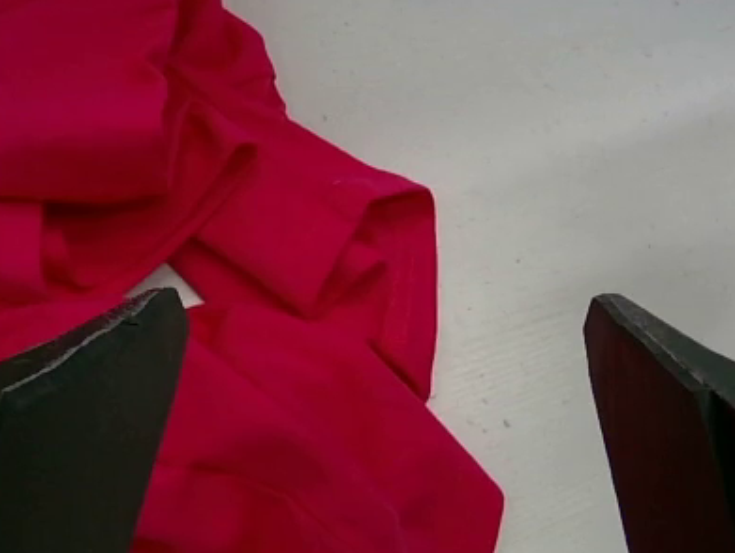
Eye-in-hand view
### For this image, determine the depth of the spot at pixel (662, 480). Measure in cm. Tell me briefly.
About 10.5 cm from the camera.

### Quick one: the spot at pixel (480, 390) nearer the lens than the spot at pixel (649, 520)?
no

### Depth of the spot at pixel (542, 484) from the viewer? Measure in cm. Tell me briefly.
Close to 29.0 cm.

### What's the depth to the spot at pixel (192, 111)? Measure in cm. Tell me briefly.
29.4 cm from the camera.

